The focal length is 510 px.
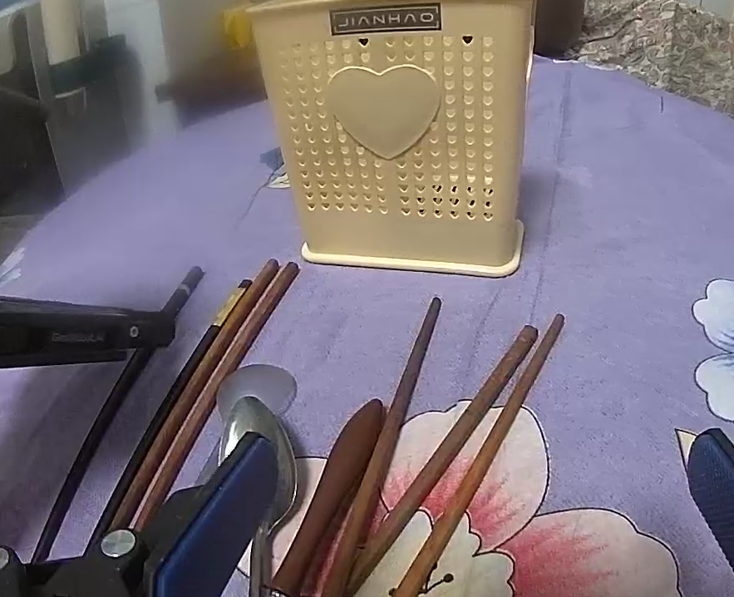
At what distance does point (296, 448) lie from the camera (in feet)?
0.678

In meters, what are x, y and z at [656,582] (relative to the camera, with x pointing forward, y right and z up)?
(0.133, 0.092, -0.098)

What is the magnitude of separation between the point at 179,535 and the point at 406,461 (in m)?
0.130

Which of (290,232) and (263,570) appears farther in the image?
(290,232)

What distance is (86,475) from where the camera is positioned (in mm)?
207

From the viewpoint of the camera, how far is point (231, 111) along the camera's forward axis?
0.592 meters

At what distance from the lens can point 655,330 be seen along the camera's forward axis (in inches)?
8.77

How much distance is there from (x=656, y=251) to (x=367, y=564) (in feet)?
0.786

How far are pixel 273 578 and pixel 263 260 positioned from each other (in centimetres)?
20.4

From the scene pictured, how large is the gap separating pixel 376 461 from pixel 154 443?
0.105 m

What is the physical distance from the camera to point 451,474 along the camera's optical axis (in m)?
0.186

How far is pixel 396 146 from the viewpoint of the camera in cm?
24.4

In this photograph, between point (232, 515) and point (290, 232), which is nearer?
point (232, 515)

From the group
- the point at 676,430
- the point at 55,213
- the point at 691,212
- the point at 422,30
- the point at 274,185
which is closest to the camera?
the point at 676,430

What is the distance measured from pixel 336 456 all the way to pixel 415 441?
0.109ft

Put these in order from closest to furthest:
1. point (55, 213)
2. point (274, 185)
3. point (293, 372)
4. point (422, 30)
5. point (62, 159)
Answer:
point (422, 30) → point (293, 372) → point (274, 185) → point (55, 213) → point (62, 159)

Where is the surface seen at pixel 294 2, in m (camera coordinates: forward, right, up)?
(0.211, -0.041, 0.137)

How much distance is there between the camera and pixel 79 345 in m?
0.170

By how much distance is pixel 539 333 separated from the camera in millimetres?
235

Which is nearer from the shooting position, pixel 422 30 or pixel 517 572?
pixel 517 572

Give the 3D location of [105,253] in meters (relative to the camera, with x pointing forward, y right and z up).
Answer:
(0.364, -0.208, 0.033)

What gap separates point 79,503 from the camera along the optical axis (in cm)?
19.5

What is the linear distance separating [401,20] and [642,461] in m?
0.211
